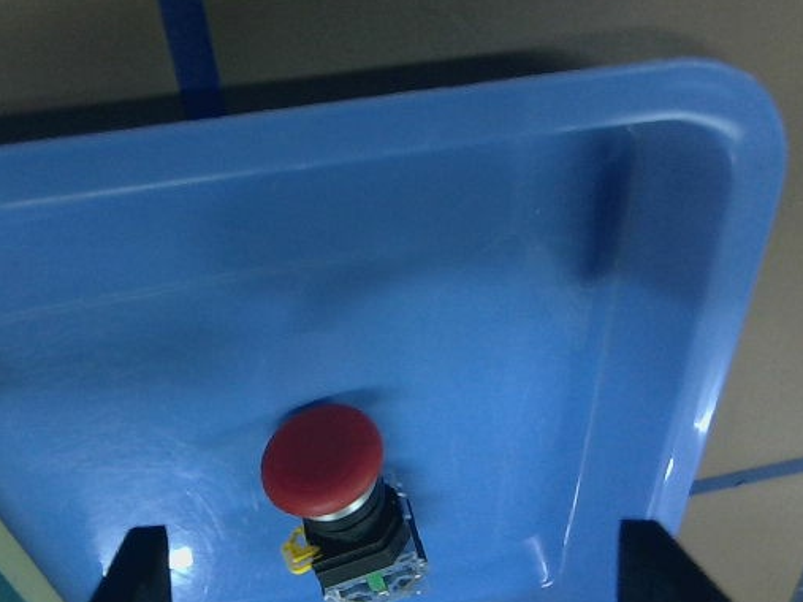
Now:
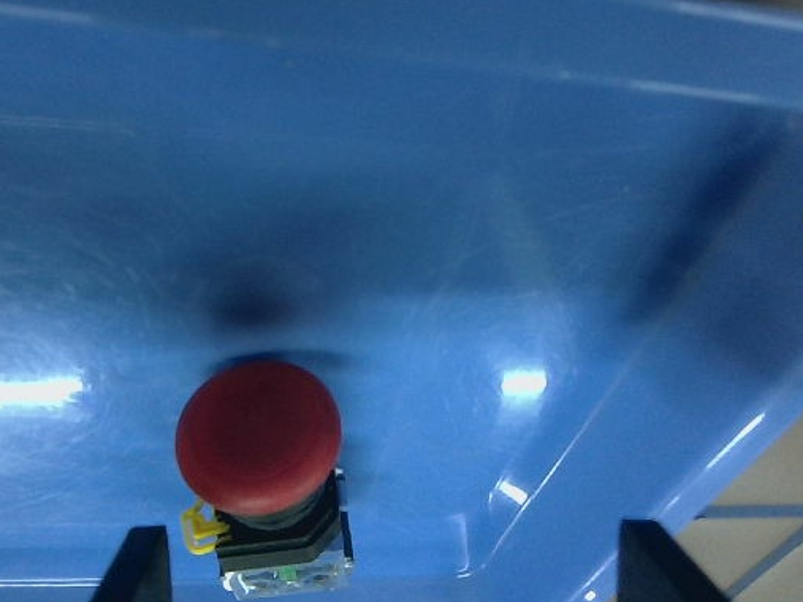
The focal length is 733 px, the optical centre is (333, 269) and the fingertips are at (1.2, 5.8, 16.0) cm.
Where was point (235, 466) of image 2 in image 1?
[304, 482]
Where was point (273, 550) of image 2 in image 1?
[356, 558]
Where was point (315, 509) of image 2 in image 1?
[381, 516]
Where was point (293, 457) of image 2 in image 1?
[348, 466]
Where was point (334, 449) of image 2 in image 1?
[379, 454]
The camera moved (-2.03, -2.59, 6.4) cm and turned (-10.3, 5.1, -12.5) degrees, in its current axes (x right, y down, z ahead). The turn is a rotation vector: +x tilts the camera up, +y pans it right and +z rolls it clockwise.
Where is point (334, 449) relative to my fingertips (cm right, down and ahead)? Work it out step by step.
In image 1: (379, 454)
Lens distortion: small
Without the rotation = (379, 454) rotated by (10.3, -5.1, 12.5) degrees = (288, 318)
Disparity in y = 318 - 449 = -131 px
Pixels from centre = 318 - 269 = 49 px
Depth = (focal length * move down - pixels from centre * move ahead) / disparity = (733 * (-2.59) - 49 * 6.4) / (-131) = (-1898.47 - 313.6) / (-131) = -2212.07 / (-131) = 16.9 cm
Right of the camera = (x - centre x) * depth / focal length = (334 - 333) * 16.9 / 733 = 0.0 cm
Down from the camera = (y - centre y) * depth / focal length = (449 - 269) * 16.9 / 733 = 4.2 cm
From the fingertips = (right, down, depth) - fingertips = (0.0, 4.2, 16.9) - (1.2, 5.8, 16.0) = (-1.2, -1.6, 0.9) cm
Would closing now pinch that exact spot? maybe
